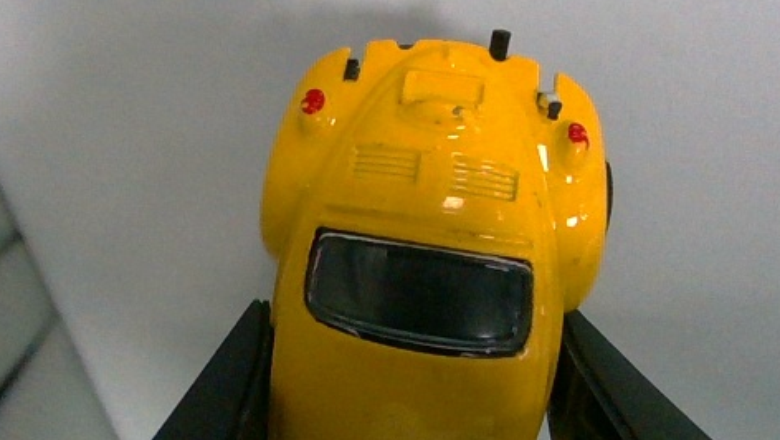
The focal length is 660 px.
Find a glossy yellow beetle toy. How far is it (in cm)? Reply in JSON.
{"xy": [422, 257], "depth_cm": 7.5}
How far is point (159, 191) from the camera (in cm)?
14.7
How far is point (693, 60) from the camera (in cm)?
10.6
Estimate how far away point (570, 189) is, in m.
0.080
